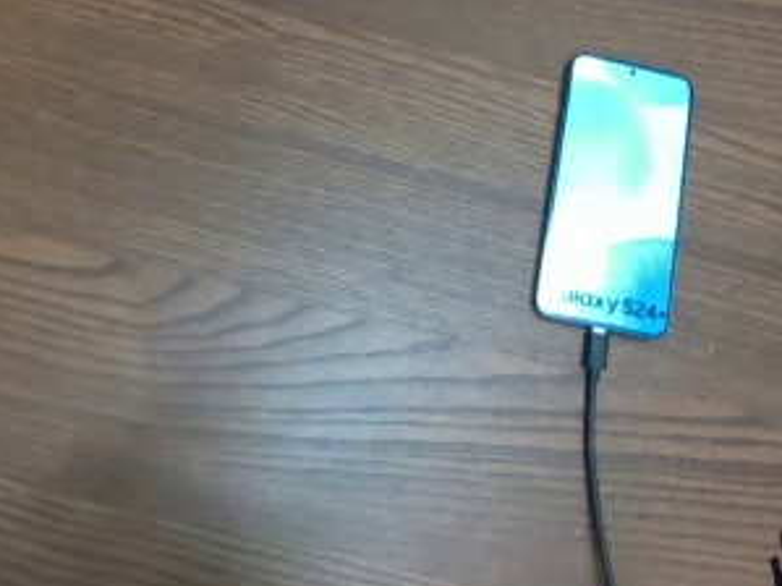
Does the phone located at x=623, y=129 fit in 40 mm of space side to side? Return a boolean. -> false
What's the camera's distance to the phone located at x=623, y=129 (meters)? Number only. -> 0.486
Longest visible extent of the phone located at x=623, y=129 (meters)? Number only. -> 0.156
